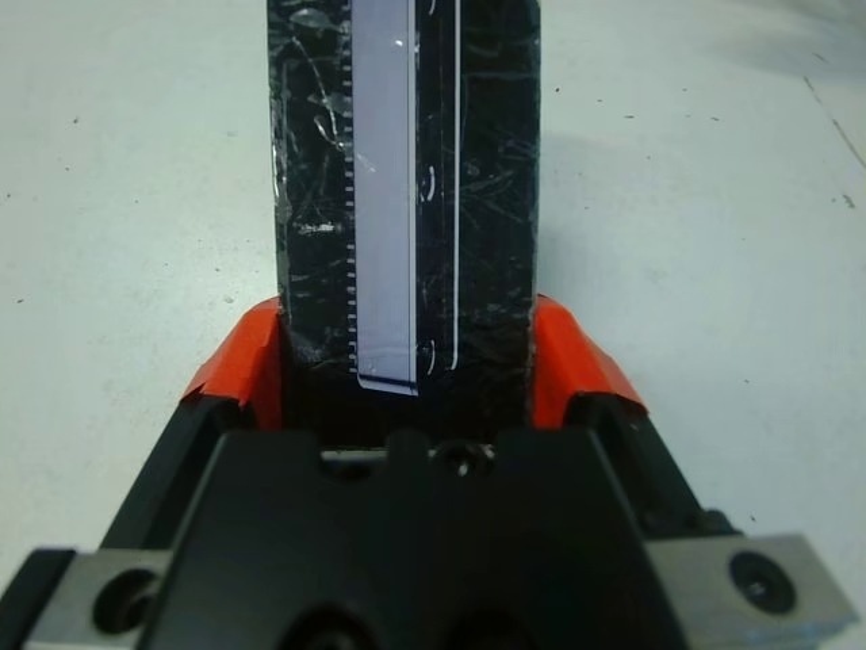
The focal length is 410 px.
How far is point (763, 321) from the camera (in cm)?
13.5
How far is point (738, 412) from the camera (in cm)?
12.1
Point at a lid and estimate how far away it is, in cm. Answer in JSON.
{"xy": [407, 163], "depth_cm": 9.2}
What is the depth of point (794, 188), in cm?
16.1
